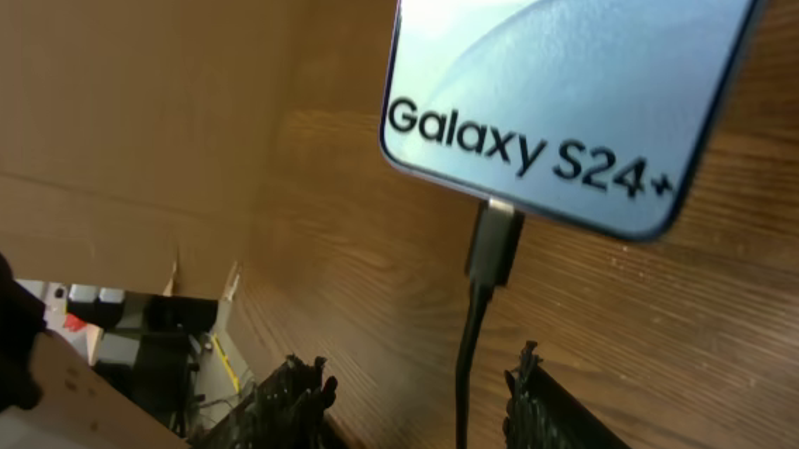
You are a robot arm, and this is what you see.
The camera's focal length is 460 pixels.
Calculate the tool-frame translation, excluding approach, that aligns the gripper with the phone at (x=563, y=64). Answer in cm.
right by 3 / up by 6
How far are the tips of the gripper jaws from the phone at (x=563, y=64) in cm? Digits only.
7
